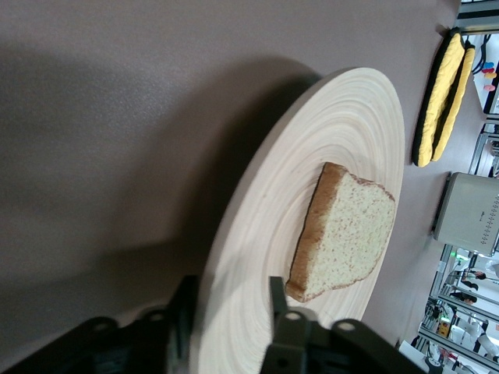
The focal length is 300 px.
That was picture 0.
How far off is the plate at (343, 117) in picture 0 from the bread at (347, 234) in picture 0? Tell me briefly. Roughly 11.1 centimeters.
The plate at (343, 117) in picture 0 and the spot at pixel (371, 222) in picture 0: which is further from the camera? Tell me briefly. The spot at pixel (371, 222) in picture 0, by depth.
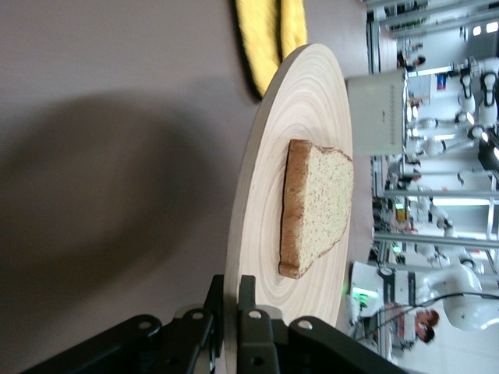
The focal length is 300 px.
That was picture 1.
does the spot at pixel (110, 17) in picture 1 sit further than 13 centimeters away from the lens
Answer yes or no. Yes
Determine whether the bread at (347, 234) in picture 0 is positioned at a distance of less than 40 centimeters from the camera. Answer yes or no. Yes
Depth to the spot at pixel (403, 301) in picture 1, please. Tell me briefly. Depth: 99.9 centimeters.
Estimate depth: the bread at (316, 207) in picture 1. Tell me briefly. Estimated at 26.3 centimeters.
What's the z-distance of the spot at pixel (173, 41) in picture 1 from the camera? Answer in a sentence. I'd estimate 27.6 centimeters.
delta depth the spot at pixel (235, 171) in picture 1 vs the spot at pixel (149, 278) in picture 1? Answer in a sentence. It's 12.4 centimeters deeper.
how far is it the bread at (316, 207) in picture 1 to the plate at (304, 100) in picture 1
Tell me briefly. ~9.0 centimeters
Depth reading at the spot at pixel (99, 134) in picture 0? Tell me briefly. Approximately 12.8 centimeters.
